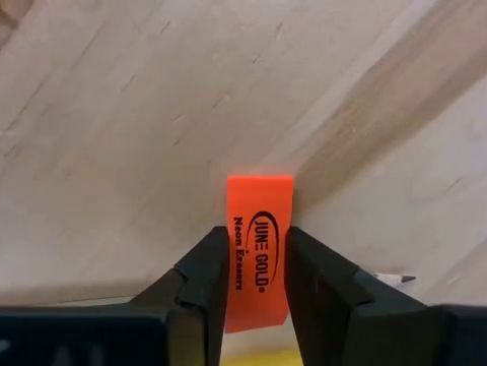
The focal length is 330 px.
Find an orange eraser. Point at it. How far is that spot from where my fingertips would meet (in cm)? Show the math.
Where the fingertips would meet: pixel (259, 243), depth ≈ 11.0 cm
Orange eraser: pixel (260, 194), depth ≈ 9.6 cm
Ahead = object depth - fingertip depth = 9.6 - 11.0 = -1.4 cm
Right of the fingertips ≈ -0.1 cm
Down from the fingertips ≈ -1.6 cm
Straight-line distance = √(ahead² + right² + down²) = √((-1.4)² + (-0.1)² + (-1.6)²) = 2.1 cm
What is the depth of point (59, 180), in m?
0.097
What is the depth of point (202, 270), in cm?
7.2
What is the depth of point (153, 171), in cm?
10.0
